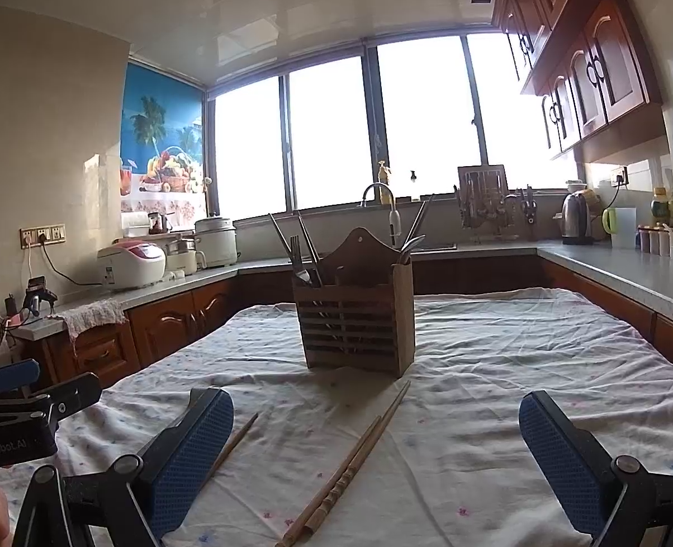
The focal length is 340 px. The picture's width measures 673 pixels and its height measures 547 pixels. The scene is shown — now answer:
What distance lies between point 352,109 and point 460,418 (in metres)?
2.270

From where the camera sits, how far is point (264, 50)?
2.092m

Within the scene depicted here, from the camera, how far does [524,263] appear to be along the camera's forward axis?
125.9cm

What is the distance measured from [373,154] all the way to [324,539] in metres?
2.201

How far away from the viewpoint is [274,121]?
2362mm

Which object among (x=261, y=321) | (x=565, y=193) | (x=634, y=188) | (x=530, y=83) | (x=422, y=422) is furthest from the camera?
(x=565, y=193)

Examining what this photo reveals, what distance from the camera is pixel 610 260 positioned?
748 mm

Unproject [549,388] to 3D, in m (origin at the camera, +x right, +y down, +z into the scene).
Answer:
(0.223, 0.121, 0.300)

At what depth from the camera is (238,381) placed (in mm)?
438

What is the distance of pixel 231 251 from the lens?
2.057 metres

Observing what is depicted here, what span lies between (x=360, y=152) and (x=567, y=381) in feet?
6.944

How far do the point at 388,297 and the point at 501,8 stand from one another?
210.5 cm

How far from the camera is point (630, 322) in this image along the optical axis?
1.561 feet

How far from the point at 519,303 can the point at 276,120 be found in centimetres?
225.8

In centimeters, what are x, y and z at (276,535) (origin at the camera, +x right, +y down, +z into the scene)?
(-4.4, 16.9, 17.5)

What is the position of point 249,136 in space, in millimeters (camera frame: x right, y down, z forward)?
(-684, -1050, 2446)

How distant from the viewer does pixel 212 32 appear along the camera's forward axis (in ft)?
5.569

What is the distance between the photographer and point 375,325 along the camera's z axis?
41.1cm

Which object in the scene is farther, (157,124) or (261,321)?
(157,124)

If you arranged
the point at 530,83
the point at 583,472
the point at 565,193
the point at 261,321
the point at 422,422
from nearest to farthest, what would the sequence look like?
the point at 583,472 → the point at 422,422 → the point at 261,321 → the point at 530,83 → the point at 565,193

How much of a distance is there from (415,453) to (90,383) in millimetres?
245

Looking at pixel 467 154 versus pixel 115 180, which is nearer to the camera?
pixel 115 180
